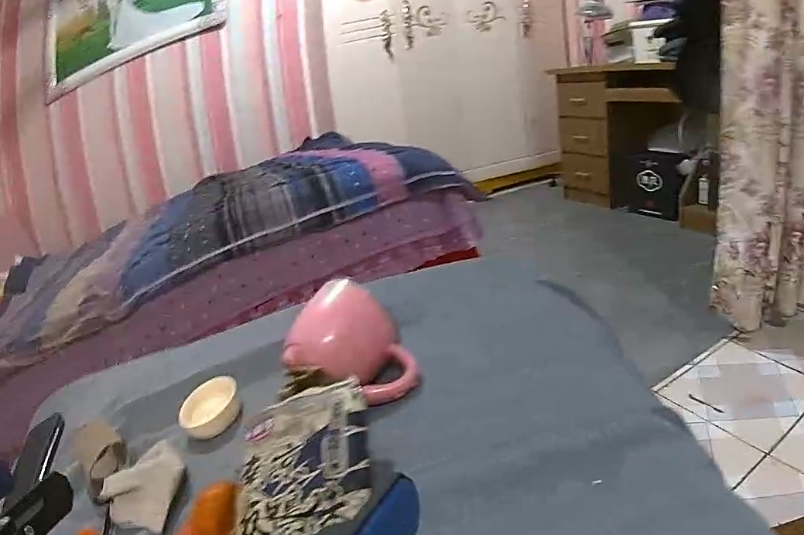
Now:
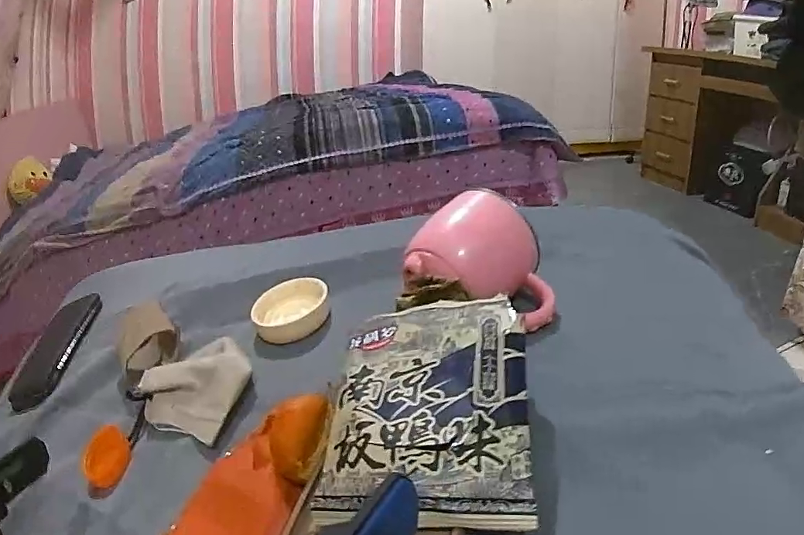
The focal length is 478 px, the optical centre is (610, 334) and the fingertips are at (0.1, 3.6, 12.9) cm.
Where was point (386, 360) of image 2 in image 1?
[269, 447]
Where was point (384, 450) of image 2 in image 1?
[269, 521]
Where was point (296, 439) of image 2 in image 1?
[213, 520]
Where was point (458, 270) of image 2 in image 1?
[324, 357]
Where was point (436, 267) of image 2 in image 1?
[306, 357]
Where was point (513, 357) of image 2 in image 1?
[354, 433]
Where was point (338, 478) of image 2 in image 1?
out of view
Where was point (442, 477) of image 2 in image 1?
out of view
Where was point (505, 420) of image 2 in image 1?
[351, 486]
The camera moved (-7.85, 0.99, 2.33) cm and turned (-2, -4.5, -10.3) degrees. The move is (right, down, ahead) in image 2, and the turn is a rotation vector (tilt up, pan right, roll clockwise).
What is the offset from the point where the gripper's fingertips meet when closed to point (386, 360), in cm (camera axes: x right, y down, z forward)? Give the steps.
Same point in image 1: (269, 447)
Lens distortion: too large to triangulate
Depth by eye ≈ 20.8 cm
Right of the camera ≈ -10.6 cm
Down from the camera ≈ 1.2 cm
From the fingertips = (right, down, depth) - fingertips = (-10.6, 1.2, 20.8) - (0.1, 3.6, 12.9) = (-10.7, -2.4, 7.9) cm
If I closed now, would that point be between the fingertips? no
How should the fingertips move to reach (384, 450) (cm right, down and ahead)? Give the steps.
Same point in image 1: (269, 521)
Lens distortion: too large to triangulate
Depth by eye ≈ 17.3 cm
Right of the camera ≈ -9.1 cm
Down from the camera ≈ 4.7 cm
From the fingertips = (right, down, depth) - fingertips = (-9.1, 4.7, 17.3) - (0.1, 3.6, 12.9) = (-9.2, 1.1, 4.4) cm
If I closed now, would that point be between the fingertips? no
